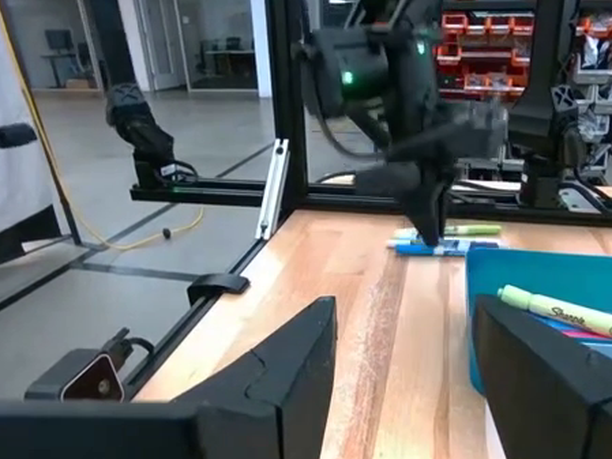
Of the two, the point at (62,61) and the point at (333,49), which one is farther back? point at (62,61)
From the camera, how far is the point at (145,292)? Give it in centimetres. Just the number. 209.9
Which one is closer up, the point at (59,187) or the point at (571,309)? point at (571,309)
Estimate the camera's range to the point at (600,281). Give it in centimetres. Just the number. 35.0
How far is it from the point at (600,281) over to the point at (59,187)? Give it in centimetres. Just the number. 271.5
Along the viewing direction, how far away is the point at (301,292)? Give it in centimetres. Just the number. 46.1
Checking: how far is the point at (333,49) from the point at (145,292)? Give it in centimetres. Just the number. 193.4
